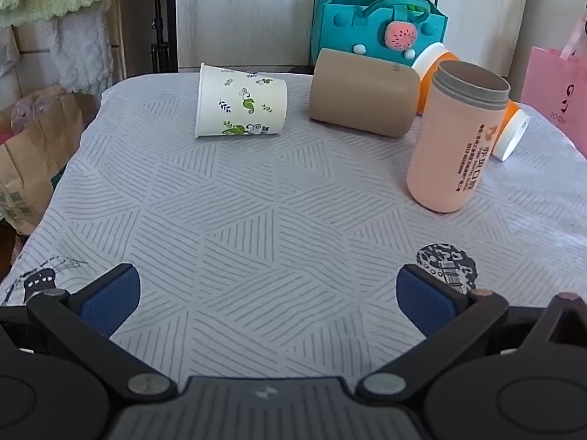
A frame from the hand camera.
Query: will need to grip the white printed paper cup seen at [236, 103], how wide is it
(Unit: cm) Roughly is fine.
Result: 8 cm.
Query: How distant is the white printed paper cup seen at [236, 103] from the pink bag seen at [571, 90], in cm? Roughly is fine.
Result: 93 cm.
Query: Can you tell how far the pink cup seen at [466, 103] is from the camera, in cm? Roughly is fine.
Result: 25 cm.
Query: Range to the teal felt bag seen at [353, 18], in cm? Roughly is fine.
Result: 79 cm.
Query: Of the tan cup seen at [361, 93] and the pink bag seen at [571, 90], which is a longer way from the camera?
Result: The pink bag.
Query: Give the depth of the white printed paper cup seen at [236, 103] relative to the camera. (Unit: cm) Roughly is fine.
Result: 35 cm.
